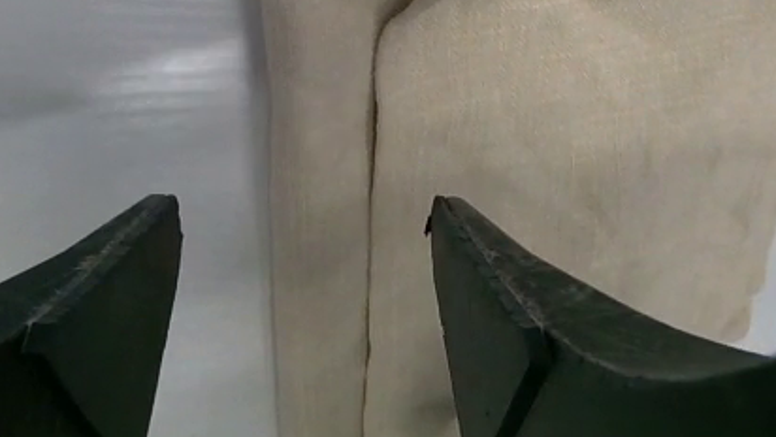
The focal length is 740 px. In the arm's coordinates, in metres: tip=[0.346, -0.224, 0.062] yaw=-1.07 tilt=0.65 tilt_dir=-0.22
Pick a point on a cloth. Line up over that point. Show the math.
Cloth: at (577, 38)
Going straight down, the gripper lands at: (226, 126)
Gap right in the picture ≈ 0.112 m
Gap up in the picture ≈ 0.008 m
Picture right, in the arm's axes = (cos(yaw), sin(yaw)) = (cos(-1.07), sin(-1.07)) = (0.480, -0.877)
Picture up, in the arm's axes = (-sin(yaw), cos(yaw)) = (0.877, 0.480)
Move = gap right × picture right + gap up × picture up = 0.112 × (0.480, -0.877) + 0.008 × (0.877, 0.480) = (0.061, -0.094) m
Goal = tip + move = (0.346, -0.224) + (0.061, -0.094) = (0.407, -0.318) m
Length of the move = √(0.061² + (-0.094)²) = 0.112 m
Lined up before moving (within 0.02 m)? 0.112 ≥ 0.02, so no
